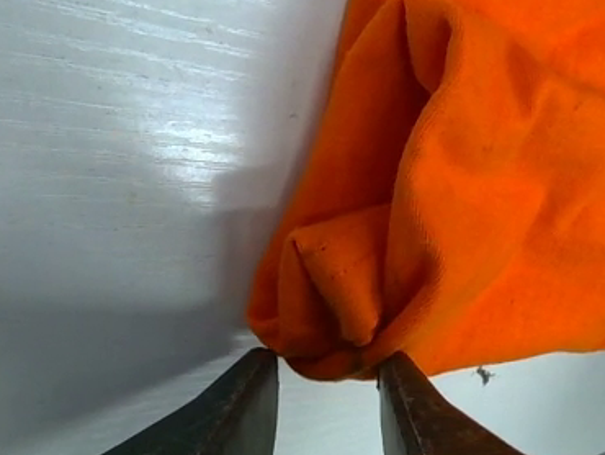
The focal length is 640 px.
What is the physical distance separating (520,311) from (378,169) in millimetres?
59

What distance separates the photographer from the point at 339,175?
0.462 ft

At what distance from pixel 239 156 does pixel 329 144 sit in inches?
0.77

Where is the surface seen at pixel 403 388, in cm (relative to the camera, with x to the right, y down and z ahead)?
(1.8, 2.9, 11.1)

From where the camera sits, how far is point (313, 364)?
0.480 feet

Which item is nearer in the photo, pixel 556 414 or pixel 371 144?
pixel 371 144

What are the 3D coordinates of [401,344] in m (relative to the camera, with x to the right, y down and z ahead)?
(0.022, 0.026, 0.138)

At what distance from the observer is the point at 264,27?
0.124m

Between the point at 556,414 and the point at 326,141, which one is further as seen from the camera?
the point at 556,414

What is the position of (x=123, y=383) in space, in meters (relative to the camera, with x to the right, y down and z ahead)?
(-0.038, 0.033, 0.137)

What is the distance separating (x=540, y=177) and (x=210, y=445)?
0.341ft

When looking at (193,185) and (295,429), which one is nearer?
(193,185)

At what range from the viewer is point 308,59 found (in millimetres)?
131

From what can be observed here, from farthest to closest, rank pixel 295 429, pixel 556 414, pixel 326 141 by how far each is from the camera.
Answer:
1. pixel 556 414
2. pixel 295 429
3. pixel 326 141

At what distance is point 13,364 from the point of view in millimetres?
122

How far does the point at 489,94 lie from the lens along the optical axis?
13.0 centimetres

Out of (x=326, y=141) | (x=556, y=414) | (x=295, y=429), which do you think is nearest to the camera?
(x=326, y=141)

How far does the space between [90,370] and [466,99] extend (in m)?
0.093

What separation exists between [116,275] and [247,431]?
0.044 meters

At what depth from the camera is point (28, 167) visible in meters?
0.112

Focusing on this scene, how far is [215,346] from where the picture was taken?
14.6 cm

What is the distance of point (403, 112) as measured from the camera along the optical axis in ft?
0.456

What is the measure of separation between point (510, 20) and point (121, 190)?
0.320ft
